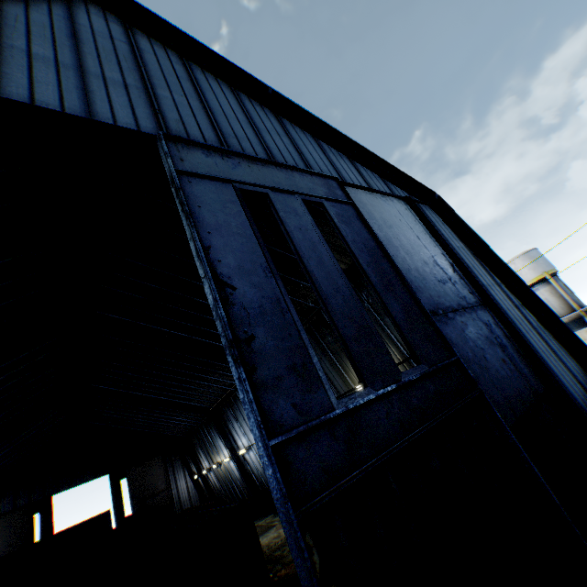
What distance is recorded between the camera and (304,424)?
3479mm

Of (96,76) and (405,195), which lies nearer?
(96,76)

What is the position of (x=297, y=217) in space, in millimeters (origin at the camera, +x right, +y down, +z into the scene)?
(85, -1550, 6012)

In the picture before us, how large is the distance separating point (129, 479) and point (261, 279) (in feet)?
153

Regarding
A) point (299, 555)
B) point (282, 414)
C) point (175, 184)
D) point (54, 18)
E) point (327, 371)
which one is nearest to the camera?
point (299, 555)

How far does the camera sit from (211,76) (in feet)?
27.5

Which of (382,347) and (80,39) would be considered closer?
(382,347)

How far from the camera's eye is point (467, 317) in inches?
298

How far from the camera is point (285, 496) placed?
2871 millimetres

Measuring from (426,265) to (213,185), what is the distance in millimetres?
6020

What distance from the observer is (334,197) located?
7410 mm

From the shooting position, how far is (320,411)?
3.68 meters

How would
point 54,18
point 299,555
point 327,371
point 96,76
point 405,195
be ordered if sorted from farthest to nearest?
1. point 327,371
2. point 405,195
3. point 54,18
4. point 96,76
5. point 299,555

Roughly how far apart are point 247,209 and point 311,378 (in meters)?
3.19

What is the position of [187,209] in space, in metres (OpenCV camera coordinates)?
(-1.62, -1.28, 4.48)

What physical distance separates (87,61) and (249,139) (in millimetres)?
3402

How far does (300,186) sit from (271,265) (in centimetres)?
295

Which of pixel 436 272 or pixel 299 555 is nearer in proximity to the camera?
pixel 299 555

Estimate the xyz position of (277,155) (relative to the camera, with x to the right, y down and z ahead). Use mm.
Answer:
(-414, -3559, 7566)

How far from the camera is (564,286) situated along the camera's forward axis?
102ft

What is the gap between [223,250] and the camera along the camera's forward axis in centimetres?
444

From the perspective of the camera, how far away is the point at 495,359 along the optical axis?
7035 mm

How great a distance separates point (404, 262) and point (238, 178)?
4632 millimetres
